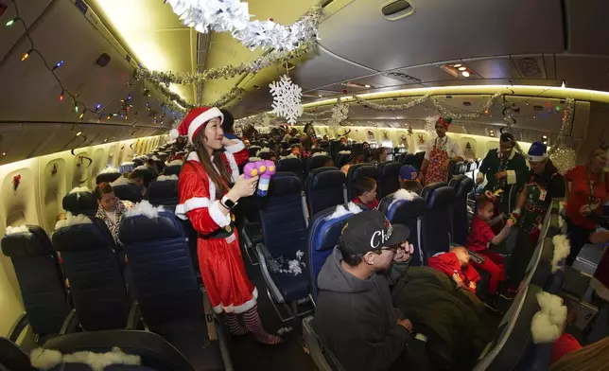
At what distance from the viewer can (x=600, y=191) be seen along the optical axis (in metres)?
3.79

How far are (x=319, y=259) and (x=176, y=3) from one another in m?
2.34

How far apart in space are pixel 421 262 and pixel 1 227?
21.2 feet

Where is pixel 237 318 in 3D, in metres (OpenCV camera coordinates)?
(-0.71, 1.41, 3.16)

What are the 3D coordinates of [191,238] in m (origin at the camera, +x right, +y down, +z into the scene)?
(-1.70, 0.80, 4.48)

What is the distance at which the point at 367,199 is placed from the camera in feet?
12.1

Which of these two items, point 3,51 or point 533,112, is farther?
point 533,112

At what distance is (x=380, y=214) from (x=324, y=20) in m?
2.50

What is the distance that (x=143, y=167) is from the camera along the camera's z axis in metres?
6.88

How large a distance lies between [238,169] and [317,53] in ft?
9.24

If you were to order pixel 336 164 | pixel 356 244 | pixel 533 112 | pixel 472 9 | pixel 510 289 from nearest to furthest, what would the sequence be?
pixel 356 244 → pixel 472 9 → pixel 510 289 → pixel 533 112 → pixel 336 164

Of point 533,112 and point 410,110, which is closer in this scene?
point 533,112

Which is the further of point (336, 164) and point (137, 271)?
point (336, 164)

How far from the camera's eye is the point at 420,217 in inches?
128

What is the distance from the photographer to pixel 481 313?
2.54 m

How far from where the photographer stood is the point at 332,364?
190 cm

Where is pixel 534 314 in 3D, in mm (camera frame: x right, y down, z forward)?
(907, 508, 1172)

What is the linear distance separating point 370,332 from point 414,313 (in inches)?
27.7

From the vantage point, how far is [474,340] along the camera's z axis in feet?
7.43

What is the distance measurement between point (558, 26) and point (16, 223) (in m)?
8.67

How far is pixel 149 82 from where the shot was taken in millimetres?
7234

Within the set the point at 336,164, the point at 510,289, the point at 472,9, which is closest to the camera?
the point at 472,9

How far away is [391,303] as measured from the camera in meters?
2.13
